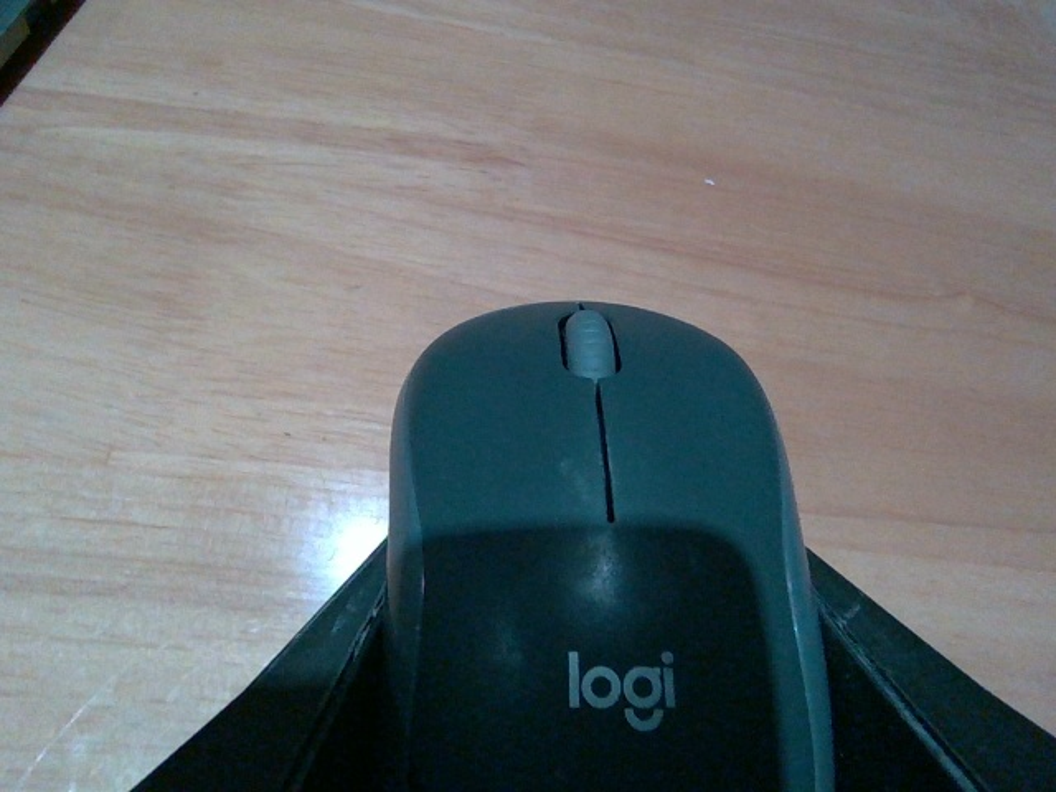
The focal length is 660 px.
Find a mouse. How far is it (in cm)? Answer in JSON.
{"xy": [599, 619], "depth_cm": 7.1}
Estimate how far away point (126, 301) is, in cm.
13.3
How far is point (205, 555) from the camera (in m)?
0.11
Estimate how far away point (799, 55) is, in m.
0.23
